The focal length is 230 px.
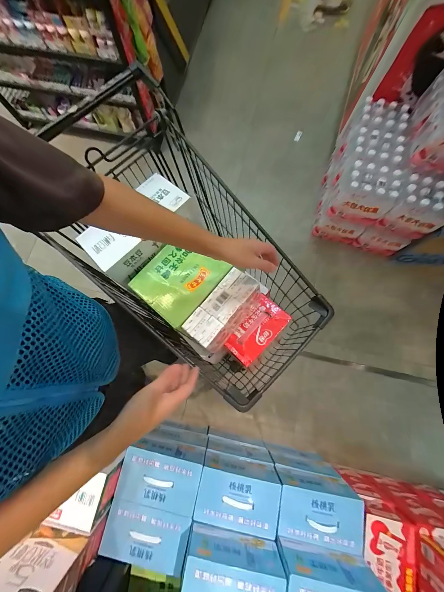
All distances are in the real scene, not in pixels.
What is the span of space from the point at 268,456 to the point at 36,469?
3.188ft

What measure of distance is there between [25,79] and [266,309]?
77.04 inches

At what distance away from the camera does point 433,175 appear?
1.053 meters

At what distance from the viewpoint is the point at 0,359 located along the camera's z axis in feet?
0.732

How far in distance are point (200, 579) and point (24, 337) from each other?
2.799ft

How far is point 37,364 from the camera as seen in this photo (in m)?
0.267

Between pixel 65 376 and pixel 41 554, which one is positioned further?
pixel 41 554

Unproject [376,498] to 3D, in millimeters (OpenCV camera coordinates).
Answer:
(641, 837, 935)

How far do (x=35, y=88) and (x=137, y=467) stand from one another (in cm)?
212.9

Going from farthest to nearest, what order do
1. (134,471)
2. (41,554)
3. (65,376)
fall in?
(134,471)
(41,554)
(65,376)

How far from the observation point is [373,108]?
106.6 cm

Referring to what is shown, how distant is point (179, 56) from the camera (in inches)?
61.63

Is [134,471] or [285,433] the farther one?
[285,433]

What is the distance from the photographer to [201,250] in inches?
16.67

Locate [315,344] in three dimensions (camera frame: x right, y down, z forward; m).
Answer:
(0.580, 0.299, 1.402)

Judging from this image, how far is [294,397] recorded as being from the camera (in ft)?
4.142

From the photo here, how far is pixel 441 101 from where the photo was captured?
3.023 feet

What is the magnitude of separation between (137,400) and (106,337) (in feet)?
0.572

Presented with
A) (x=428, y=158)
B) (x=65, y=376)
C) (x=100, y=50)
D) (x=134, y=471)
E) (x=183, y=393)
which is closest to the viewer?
(x=65, y=376)

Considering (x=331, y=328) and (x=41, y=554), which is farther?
(x=331, y=328)

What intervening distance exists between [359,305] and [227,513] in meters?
1.135

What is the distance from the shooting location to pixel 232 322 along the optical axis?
21.90 inches

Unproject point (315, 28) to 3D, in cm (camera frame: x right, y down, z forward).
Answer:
(76.7, -220.2, 186.0)
